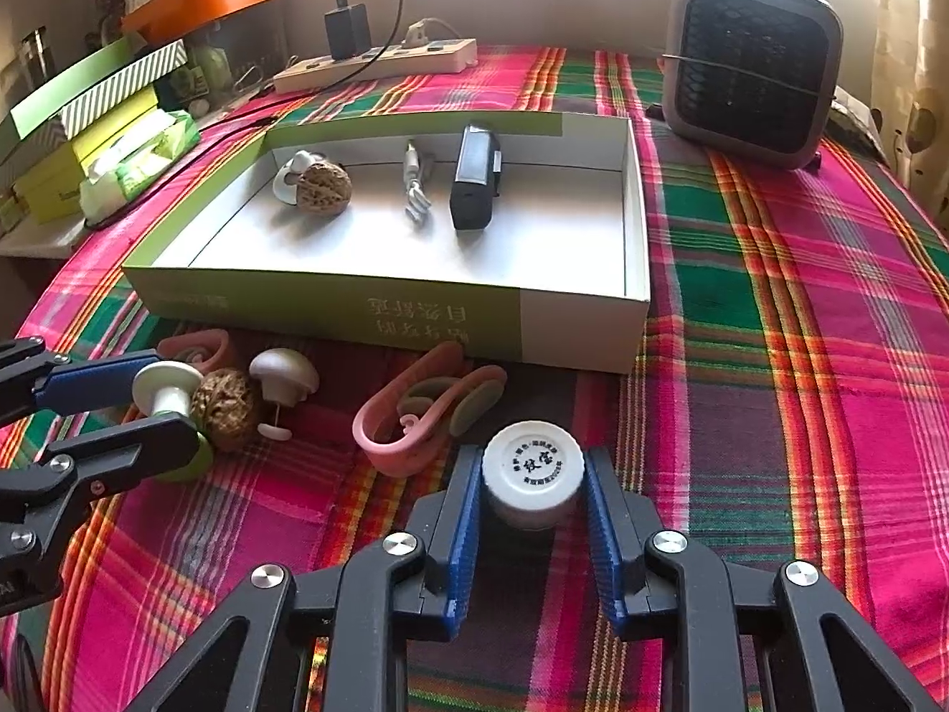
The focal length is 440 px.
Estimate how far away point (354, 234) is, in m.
0.20
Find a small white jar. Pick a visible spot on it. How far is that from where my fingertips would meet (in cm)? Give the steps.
Where the fingertips would meet: pixel (530, 468), depth ≈ 12.9 cm
Small white jar: pixel (532, 484), depth ≈ 10.8 cm
Ahead = object depth − fingertip depth = 10.8 − 12.9 = -2.1 cm
Right of the fingertips ≈ 0.0 cm
Down from the fingertips ≈ -0.2 cm
Distance = √(ahead² + right² + down²) = √((-2.1)² + 0.0² + (-0.2)²) = 2.1 cm
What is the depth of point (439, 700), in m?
0.09
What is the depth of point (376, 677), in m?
0.05
